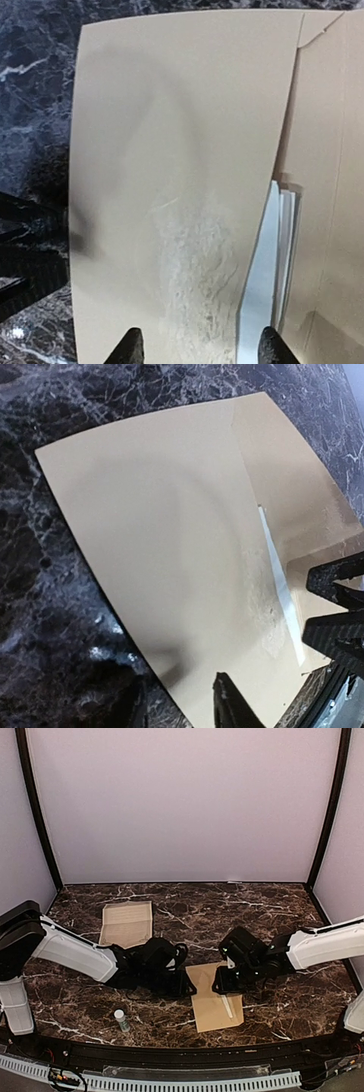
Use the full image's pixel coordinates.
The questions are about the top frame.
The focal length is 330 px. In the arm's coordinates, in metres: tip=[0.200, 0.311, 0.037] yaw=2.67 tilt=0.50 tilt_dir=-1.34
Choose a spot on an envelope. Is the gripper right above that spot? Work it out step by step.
Envelope: pixel (170, 134)
Where the gripper would land: (224, 306)
Offset right in the image ≈ -0.022 m
Offset up in the image ≈ 0.064 m
Image right, in the arm's axes = (cos(yaw), sin(yaw)) = (cos(2.67), sin(2.67)) = (-0.891, 0.454)
Image up, in the arm's axes = (-sin(yaw), cos(yaw)) = (-0.454, -0.891)
Move = offset right × image right + offset up × image up = -0.022 × (-0.891, 0.454) + 0.064 × (-0.454, -0.891) = (-0.009, -0.067) m
New position = tip + move = (0.200, 0.311) + (-0.009, -0.067) = (0.191, 0.244) m
Length of the move = √((-0.009)² + (-0.067)²) = 0.068 m
Lined up (within 0.02 m)? 0.068 ≥ 0.02, so no
